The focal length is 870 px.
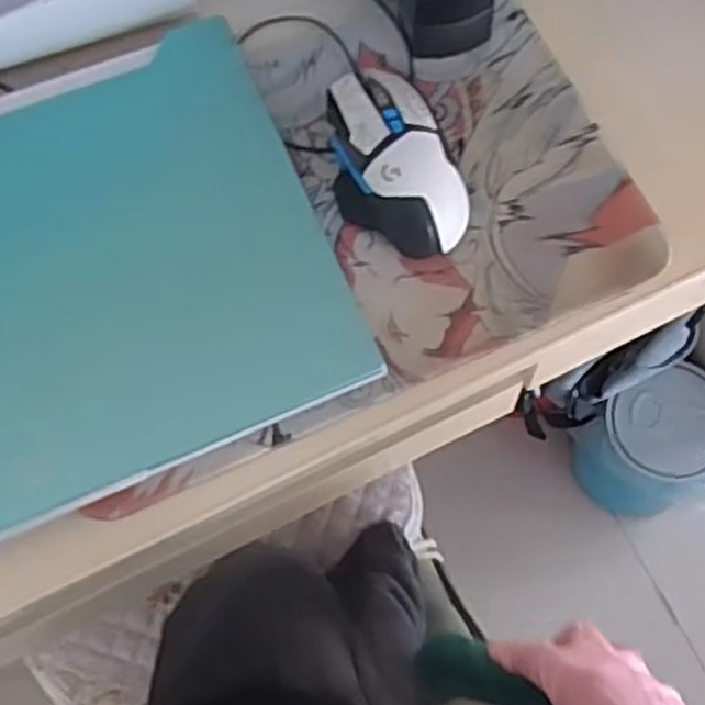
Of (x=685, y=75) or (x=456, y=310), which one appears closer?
(x=456, y=310)

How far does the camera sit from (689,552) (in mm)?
1212

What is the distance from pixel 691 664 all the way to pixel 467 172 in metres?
0.883

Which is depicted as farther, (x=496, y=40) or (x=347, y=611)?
(x=347, y=611)

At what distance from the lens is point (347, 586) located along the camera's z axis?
720 mm

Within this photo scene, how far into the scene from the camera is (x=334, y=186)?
531 mm

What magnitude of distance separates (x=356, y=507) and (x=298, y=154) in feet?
1.285

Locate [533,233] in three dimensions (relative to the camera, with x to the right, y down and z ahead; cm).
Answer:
(10.8, -7.1, 51.2)

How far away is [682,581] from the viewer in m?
1.211

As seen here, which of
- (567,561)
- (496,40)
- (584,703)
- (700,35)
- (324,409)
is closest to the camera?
(584,703)

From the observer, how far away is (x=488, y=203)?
1.710ft

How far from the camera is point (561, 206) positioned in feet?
1.681

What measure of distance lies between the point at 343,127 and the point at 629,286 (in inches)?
7.52

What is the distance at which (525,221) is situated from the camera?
515 millimetres

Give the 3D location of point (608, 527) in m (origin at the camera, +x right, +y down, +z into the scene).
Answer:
(0.356, 0.243, 1.175)

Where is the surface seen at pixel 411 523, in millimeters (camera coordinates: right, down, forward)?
(56, 159, 811)

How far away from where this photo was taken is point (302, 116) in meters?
0.552

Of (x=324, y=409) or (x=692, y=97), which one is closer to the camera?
(x=324, y=409)

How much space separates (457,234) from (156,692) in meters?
0.421

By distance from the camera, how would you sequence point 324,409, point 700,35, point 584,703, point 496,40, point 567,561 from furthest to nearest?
point 567,561, point 700,35, point 496,40, point 324,409, point 584,703

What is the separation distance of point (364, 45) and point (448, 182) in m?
0.127

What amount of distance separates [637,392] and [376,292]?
668 millimetres

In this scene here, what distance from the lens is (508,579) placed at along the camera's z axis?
3.951 feet
